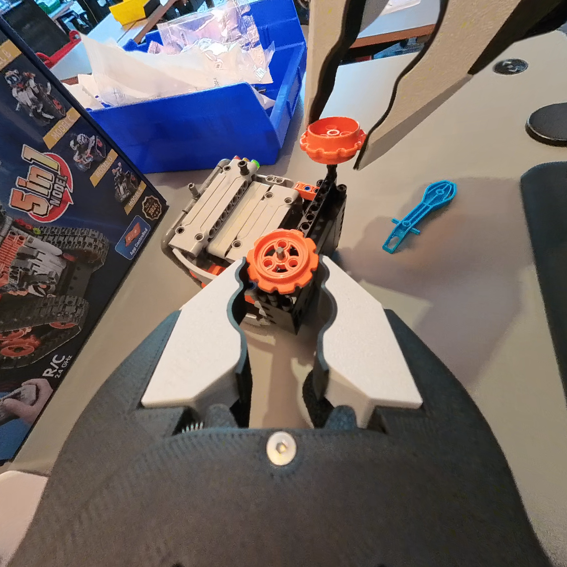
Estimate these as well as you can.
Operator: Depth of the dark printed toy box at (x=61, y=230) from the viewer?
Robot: About 22.7 cm from the camera.
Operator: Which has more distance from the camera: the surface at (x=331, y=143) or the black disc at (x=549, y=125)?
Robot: The black disc at (x=549, y=125) lies farther out.
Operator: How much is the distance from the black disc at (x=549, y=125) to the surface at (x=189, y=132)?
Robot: Roughly 39.1 cm in a straight line.
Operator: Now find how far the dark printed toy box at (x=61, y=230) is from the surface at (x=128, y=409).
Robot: 25.4 cm or so.
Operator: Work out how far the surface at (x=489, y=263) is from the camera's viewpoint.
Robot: 20.3 cm.
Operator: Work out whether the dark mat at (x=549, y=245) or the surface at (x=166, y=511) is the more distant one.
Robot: That would be the dark mat at (x=549, y=245).
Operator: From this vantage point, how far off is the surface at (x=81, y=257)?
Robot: I'd estimate 24.7 cm.
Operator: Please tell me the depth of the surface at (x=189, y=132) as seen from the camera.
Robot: I'd estimate 29.6 cm.
